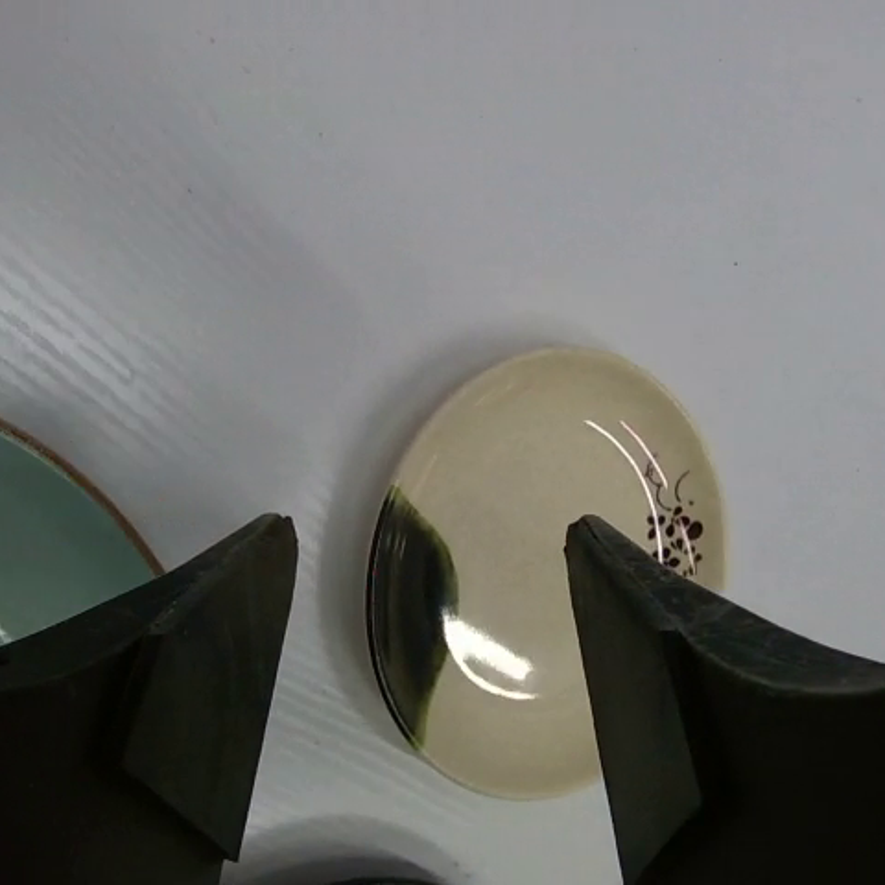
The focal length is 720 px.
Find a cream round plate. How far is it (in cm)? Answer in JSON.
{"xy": [561, 434], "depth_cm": 25.5}
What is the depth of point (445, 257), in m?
0.234
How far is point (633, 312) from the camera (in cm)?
27.5
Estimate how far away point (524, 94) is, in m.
0.248
